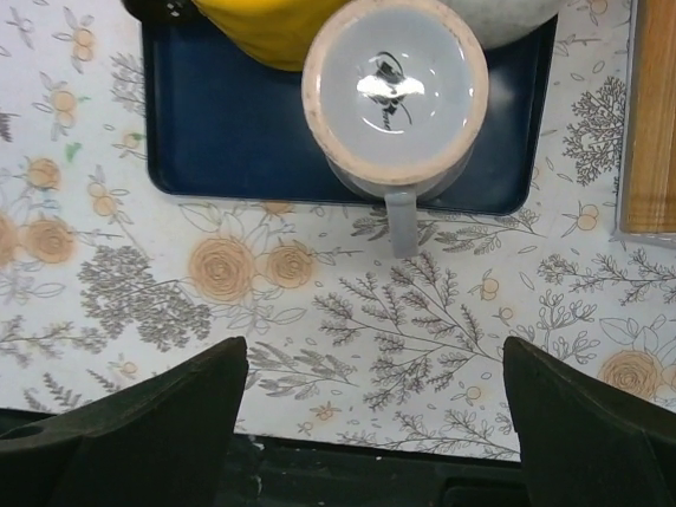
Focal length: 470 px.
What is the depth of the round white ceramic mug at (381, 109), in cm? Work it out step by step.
Actual span ≈ 6.7 cm
Opposite edges: (304, 67), (468, 157)
Span in pixels = √((468 - 304)² + (157 - 67)²) = 187 px
Depth = focal length · actual span / span in pixels = 470 · 6.7 / 187 = 16.8 cm
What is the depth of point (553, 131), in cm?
25.7
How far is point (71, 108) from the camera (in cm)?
26.1
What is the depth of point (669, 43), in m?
0.23
